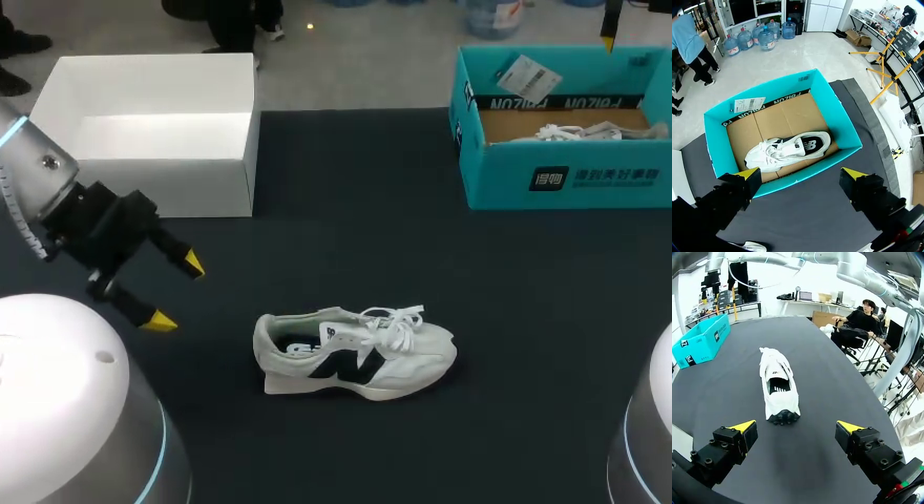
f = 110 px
> So how far away from us is the shoebox seen at (716, 140) in this picture?
29 cm
> From the camera, how far is pixel (837, 189)?
36 cm
> Tell me the distance from the camera to pixel (787, 188).
36 cm
> How much is the distance from the shoebox seen at (716, 140) to pixel (797, 140)?
27 cm
> What's the range from the camera to pixel (797, 140)?
31 cm
> How far is it from pixel (740, 48) over to pixel (787, 201)?
239 cm
> How far into the scene is pixel (745, 43), counting from the camera?
145 cm
> How far away does pixel (740, 48) sit from the point where this was shot?
153 cm
